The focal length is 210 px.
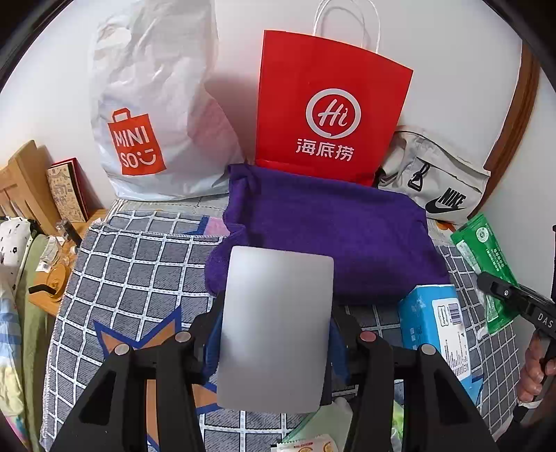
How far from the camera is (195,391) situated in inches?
6.81

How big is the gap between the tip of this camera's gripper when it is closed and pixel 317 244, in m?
0.191

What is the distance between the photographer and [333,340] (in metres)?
0.086

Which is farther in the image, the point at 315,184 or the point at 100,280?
the point at 315,184

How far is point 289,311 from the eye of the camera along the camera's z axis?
0.087m

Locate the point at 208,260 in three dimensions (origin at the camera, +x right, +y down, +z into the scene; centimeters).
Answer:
(-7.4, 2.1, 23.0)

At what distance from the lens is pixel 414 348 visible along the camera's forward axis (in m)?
0.199

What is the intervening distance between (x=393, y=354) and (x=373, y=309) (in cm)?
21.8

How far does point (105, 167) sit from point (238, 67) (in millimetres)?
291

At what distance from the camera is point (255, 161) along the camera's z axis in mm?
354

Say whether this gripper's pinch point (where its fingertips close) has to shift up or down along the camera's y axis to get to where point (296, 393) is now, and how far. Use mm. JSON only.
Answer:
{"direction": "down", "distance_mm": 34}

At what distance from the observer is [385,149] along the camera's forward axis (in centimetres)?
31.1

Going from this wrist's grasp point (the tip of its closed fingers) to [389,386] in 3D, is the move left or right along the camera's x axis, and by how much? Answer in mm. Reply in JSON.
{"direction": "right", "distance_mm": 37}

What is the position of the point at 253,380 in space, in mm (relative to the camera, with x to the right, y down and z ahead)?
(-10, 62, 81)

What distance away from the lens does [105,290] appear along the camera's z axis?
220mm

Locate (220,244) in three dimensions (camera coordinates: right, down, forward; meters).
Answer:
(-0.062, 0.004, 0.241)

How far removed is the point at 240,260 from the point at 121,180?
328mm

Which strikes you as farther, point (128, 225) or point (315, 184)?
point (315, 184)

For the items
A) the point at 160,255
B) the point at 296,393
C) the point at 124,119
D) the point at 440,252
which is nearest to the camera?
the point at 296,393

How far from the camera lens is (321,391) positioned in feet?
0.258

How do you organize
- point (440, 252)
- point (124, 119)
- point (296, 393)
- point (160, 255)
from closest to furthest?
point (296, 393)
point (124, 119)
point (160, 255)
point (440, 252)

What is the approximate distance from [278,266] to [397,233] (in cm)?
33.2

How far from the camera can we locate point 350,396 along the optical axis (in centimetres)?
18.3

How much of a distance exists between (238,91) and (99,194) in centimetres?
54.0

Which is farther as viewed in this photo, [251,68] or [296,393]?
[251,68]

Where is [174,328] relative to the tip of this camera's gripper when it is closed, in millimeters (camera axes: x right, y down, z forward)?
(-114, 65, 82)

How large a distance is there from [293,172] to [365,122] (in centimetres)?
15.2
